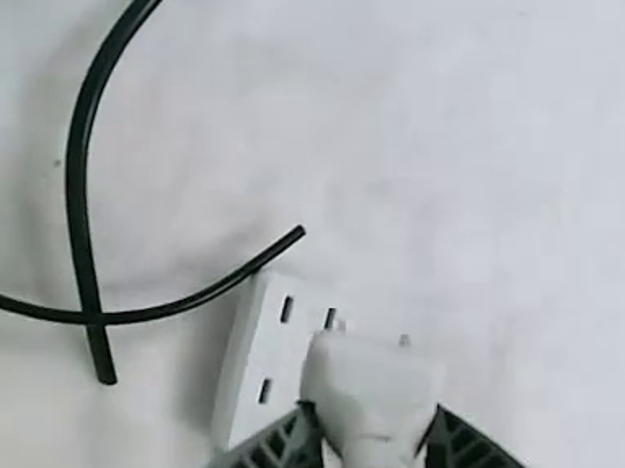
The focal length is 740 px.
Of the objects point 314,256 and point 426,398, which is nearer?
point 426,398

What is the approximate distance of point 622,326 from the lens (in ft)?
0.811

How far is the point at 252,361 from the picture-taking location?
0.207 m

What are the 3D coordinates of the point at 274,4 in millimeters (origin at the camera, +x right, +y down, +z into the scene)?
(-11, -68, 225)

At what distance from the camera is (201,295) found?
0.662 ft

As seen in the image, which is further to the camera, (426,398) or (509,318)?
(509,318)

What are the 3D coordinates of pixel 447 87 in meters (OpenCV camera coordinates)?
(0.044, -0.047, 0.238)

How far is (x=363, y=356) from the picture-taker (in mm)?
127

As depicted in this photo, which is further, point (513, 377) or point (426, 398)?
point (513, 377)

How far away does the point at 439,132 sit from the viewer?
23.5cm

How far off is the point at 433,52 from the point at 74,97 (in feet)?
0.355

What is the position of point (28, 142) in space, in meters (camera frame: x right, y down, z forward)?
(-0.074, -0.024, 0.204)

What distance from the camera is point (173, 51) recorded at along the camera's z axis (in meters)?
0.216

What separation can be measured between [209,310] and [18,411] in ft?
0.179

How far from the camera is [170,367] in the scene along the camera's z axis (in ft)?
0.682

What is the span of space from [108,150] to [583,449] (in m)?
0.178

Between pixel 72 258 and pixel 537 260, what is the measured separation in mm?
143

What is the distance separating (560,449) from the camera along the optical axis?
0.237 m

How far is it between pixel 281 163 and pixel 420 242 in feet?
0.163

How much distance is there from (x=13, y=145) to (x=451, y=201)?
0.126 m

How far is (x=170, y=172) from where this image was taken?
213 millimetres
